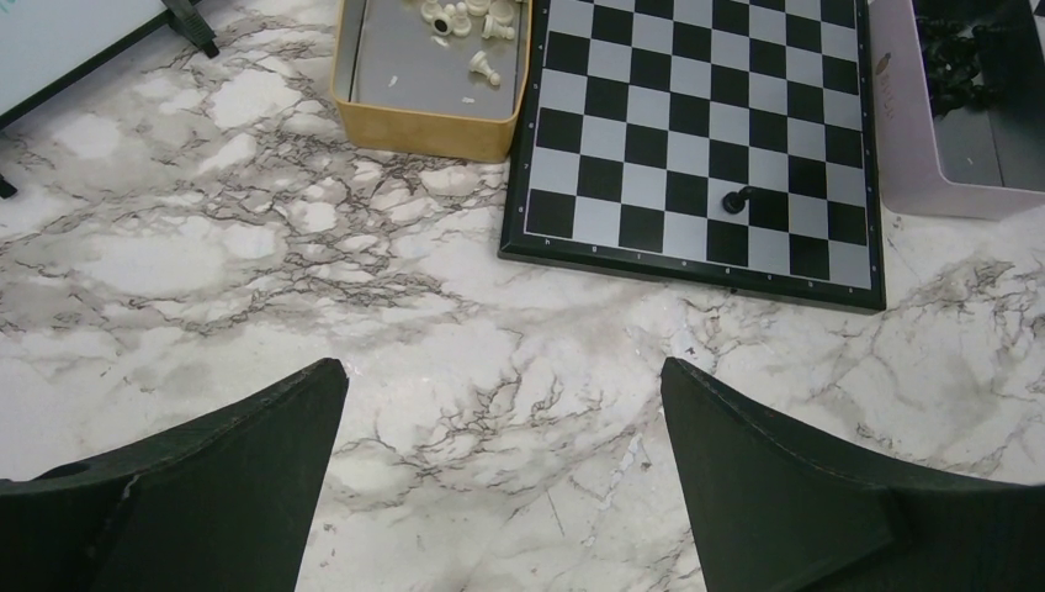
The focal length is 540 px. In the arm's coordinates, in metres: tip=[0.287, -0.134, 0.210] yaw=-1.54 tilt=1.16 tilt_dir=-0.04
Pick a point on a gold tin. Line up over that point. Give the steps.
Gold tin: pixel (425, 121)
Spot straight below the gripper: (467, 418)
Gap right in the picture ≈ -0.033 m
Gap up in the picture ≈ 0.177 m
Picture right, in the arm's axes = (cos(yaw), sin(yaw)) = (cos(-1.54), sin(-1.54)) = (0.031, -1.000)
Picture up, in the arm's axes = (-sin(yaw), cos(yaw)) = (1.000, 0.031)
Move = gap right × picture right + gap up × picture up = -0.033 × (0.031, -1.000) + 0.177 × (1.000, 0.031) = (0.176, 0.038) m
Goal = tip + move = (0.287, -0.134) + (0.176, 0.038) = (0.463, -0.096) m
Distance to move = √(0.176² + 0.038²) = 0.180 m
Lined up already (within 0.02 m)? 0.180 ≥ 0.02, so no
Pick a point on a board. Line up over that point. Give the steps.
Board: pixel (703, 123)
Spot straight below the gripper: (467, 418)
Gap right in the picture ≈ 0.166 m
Gap up in the picture ≈ 0.210 m
Picture right, in the arm's axes = (cos(yaw), sin(yaw)) = (cos(-1.54), sin(-1.54)) = (0.031, -1.000)
Picture up, in the arm's axes = (-sin(yaw), cos(yaw)) = (1.000, 0.031)
Move = gap right × picture right + gap up × picture up = 0.166 × (0.031, -1.000) + 0.210 × (1.000, 0.031) = (0.215, -0.159) m
Goal = tip + move = (0.287, -0.134) + (0.215, -0.159) = (0.502, -0.293) m
Distance to move = √(0.215² + (-0.159)²) = 0.267 m
Lined up already (within 0.02 m)? 0.267 ≥ 0.02, so no
